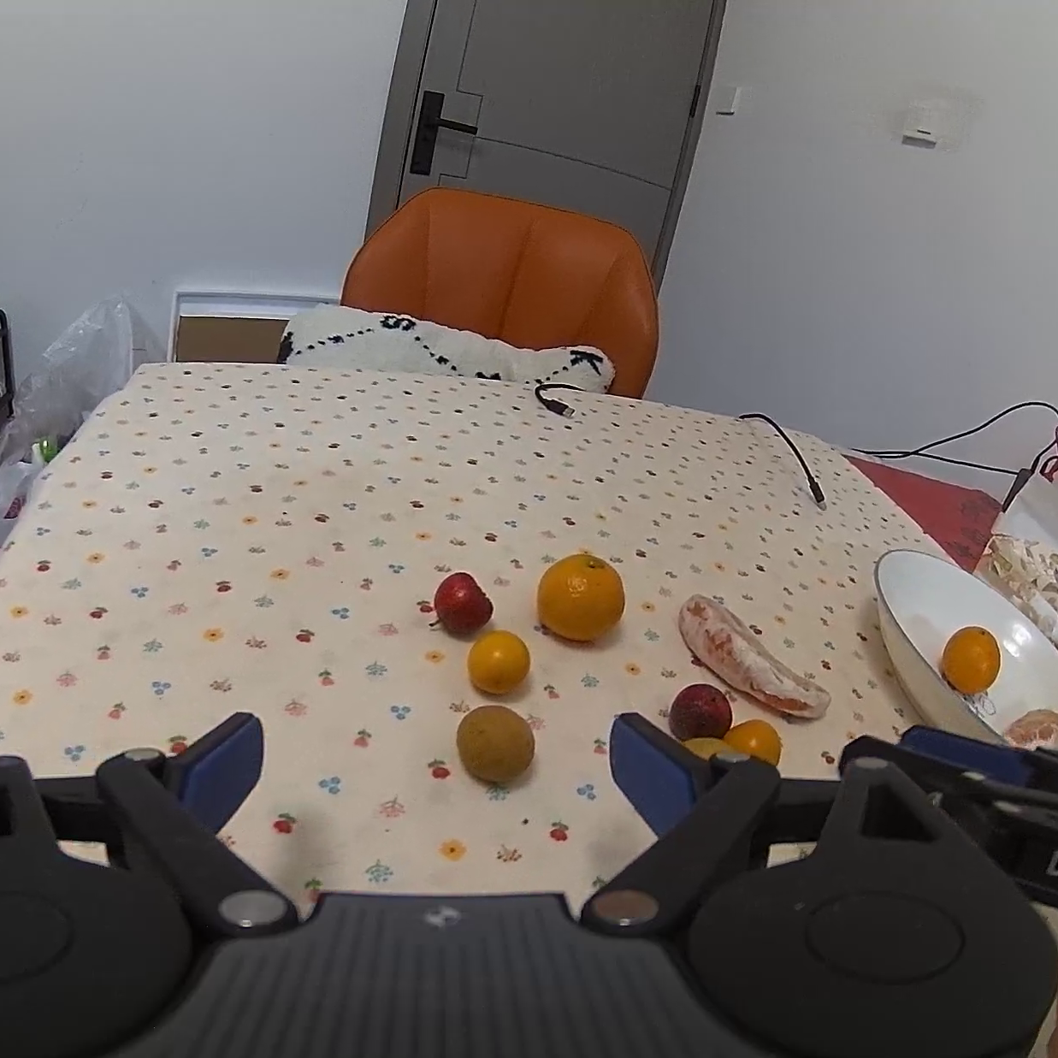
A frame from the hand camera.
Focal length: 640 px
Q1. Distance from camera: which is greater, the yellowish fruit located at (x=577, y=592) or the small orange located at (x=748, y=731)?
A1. I think the yellowish fruit.

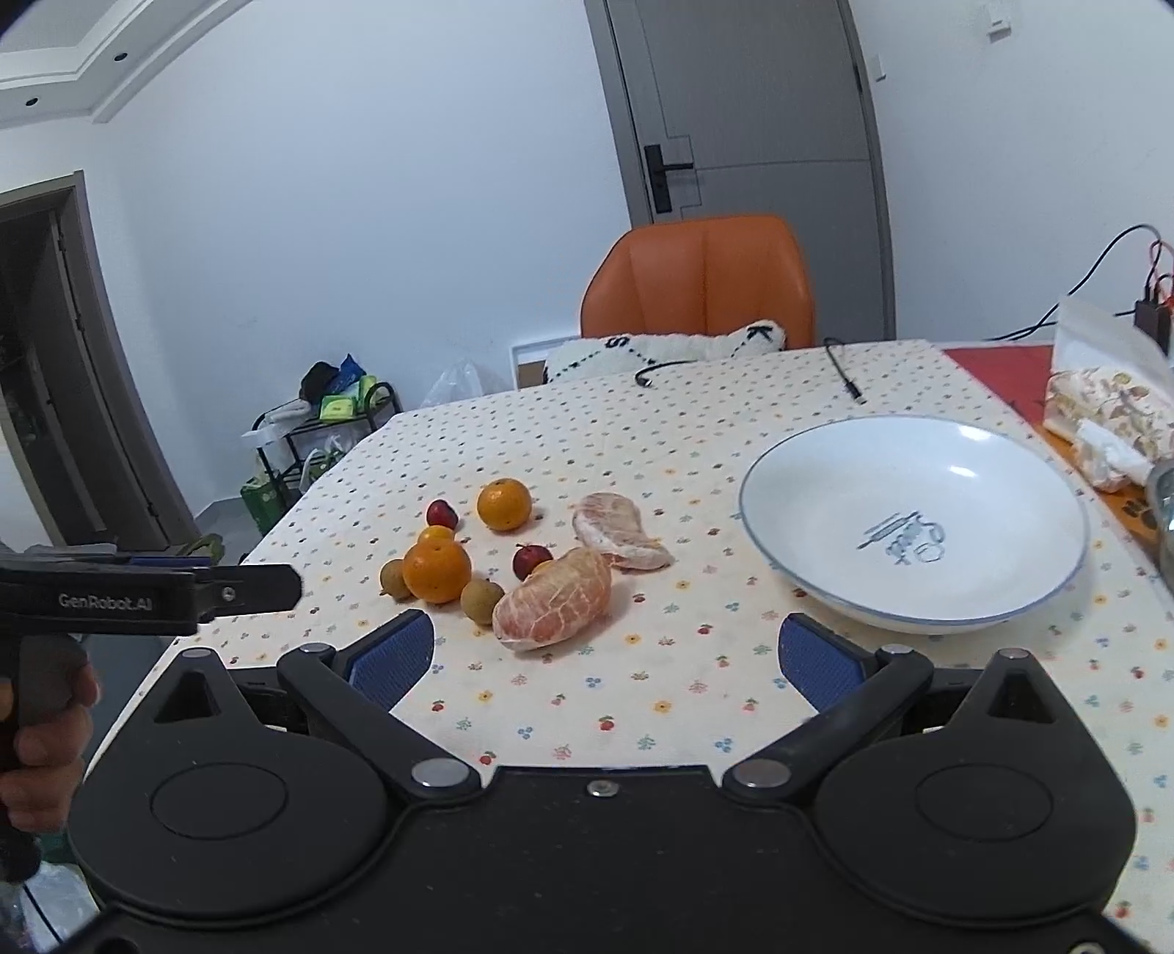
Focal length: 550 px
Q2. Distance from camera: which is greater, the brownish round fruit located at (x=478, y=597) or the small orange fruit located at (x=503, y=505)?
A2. I think the small orange fruit.

